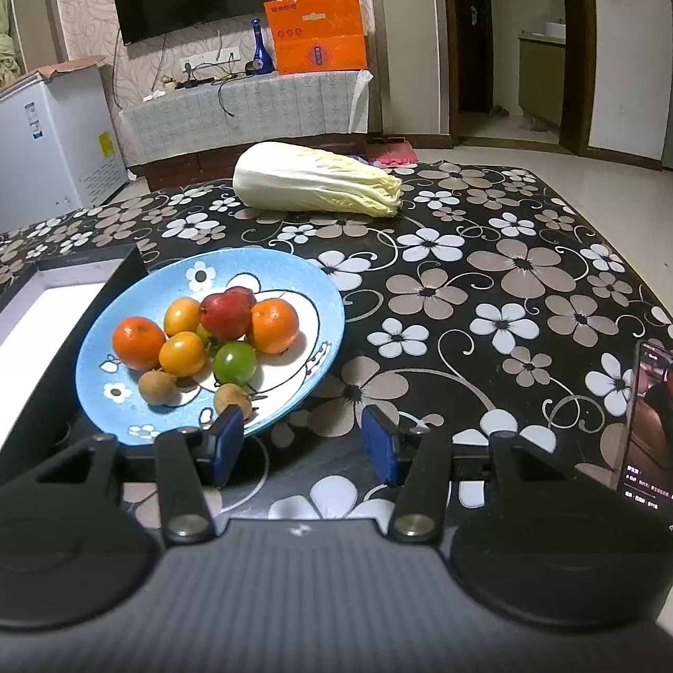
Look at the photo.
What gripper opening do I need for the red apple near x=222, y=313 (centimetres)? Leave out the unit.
3.5
